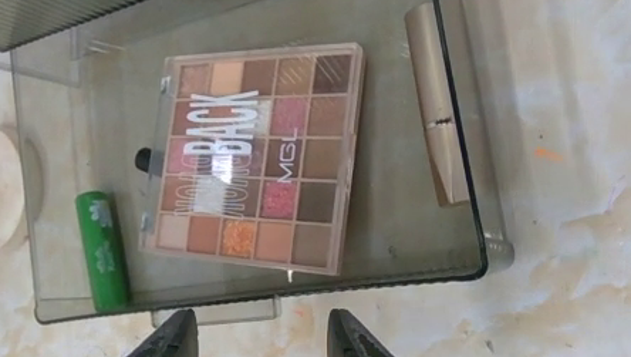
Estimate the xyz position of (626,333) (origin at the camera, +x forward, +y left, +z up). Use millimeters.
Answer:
(228, -114, -57)

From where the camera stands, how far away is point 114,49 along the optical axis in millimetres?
373

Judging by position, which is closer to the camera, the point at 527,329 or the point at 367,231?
the point at 527,329

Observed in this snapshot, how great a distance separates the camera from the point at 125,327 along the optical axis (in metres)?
0.351

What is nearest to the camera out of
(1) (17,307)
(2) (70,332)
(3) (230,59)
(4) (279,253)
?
(4) (279,253)

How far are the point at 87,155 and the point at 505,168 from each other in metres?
0.252

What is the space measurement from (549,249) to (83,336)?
0.277 metres

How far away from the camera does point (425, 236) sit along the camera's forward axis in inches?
10.55

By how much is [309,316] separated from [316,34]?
0.136 m

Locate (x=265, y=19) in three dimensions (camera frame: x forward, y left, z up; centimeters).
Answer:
(32.1, 2.6, 8.0)

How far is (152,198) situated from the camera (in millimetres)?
310

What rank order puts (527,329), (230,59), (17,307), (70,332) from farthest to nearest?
1. (17,307)
2. (70,332)
3. (230,59)
4. (527,329)

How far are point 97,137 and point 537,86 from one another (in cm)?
25.4

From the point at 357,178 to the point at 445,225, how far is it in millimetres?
47

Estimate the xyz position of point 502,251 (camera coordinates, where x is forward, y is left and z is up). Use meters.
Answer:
(0.250, -0.075, -0.030)

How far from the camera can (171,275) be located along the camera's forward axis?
337mm

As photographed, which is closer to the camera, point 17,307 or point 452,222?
point 452,222

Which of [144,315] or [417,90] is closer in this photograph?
[417,90]

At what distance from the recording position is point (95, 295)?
1.114ft

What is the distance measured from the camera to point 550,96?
250 millimetres

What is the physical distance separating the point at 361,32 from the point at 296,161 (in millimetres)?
68

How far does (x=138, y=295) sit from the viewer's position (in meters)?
0.347

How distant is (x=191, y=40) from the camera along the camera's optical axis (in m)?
0.344
